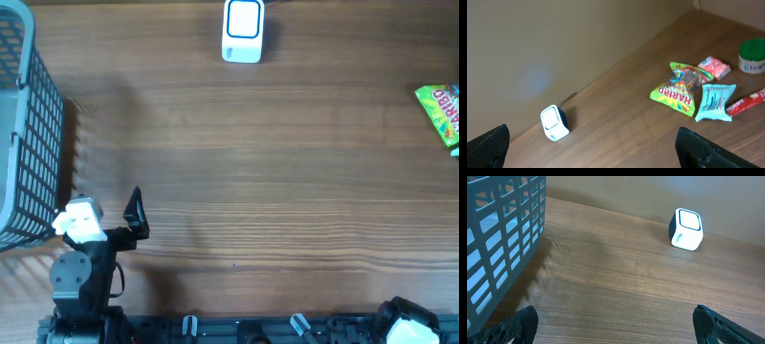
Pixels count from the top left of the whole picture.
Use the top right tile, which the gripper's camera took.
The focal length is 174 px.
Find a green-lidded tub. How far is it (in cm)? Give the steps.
Location: (751, 55)
Endpoints: (751, 38), (751, 73)
Size in the image = 73 − 38 = 35 px
Real size ≈ 10.2 cm
Distance from the camera = focal length × real size / size in the image = 174 × 10.2 / 35 = 50.7 cm
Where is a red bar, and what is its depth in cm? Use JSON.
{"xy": [746, 102], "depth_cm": 45.4}
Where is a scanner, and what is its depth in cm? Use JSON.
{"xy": [554, 123], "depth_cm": 70.6}
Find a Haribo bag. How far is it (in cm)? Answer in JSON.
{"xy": [678, 90], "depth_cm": 54.0}
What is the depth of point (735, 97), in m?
0.489
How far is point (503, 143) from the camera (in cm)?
9.0
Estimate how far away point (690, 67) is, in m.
0.578
